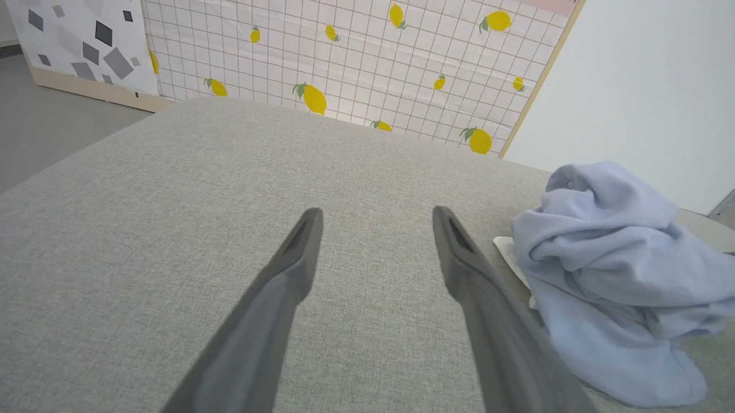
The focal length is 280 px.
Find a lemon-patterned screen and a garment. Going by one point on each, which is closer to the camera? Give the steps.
Lemon-patterned screen: pixel (345, 58), depth ≈ 85.6 cm
Garment: pixel (621, 276), depth ≈ 16.6 cm
Depths: 16.6 < 85.6
Closer to the camera: garment
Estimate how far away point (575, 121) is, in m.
1.072
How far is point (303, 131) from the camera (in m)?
0.389
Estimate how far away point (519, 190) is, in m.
0.375
